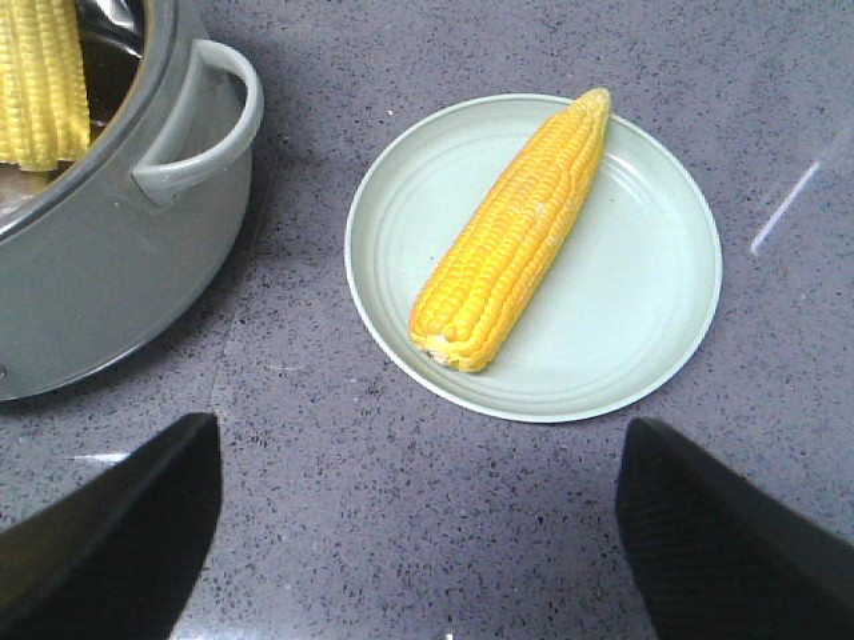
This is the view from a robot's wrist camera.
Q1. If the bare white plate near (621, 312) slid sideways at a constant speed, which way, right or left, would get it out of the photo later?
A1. left

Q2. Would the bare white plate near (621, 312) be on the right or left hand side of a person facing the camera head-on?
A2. left

